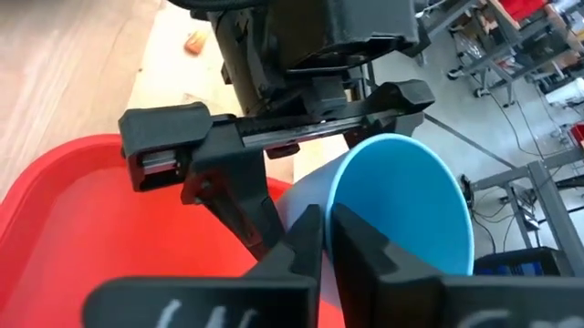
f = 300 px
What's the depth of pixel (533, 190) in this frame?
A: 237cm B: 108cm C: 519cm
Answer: A
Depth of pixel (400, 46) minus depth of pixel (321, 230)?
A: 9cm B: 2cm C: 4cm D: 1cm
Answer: C
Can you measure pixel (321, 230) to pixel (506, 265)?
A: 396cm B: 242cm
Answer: B
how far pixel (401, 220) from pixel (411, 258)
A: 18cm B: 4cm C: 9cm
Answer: C
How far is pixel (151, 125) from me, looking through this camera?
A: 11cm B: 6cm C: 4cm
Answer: A
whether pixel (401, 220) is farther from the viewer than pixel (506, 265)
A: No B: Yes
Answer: A
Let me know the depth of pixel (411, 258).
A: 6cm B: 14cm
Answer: A
